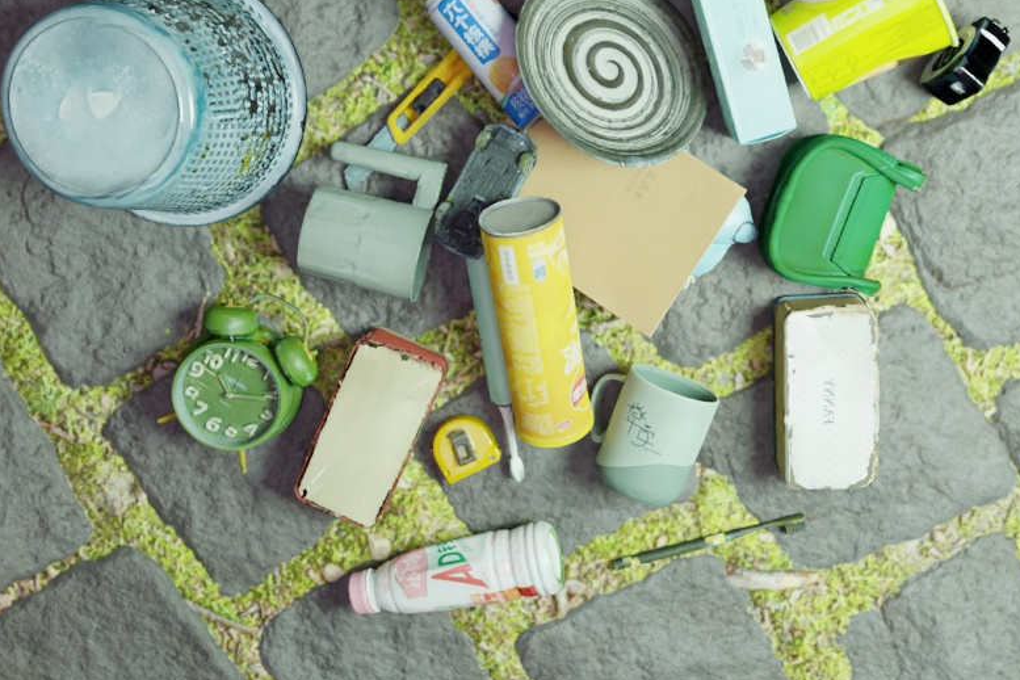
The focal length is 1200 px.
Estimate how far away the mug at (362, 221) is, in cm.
104.4
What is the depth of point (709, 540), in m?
1.125
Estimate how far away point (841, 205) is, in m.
0.995
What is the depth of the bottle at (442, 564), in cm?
112.2
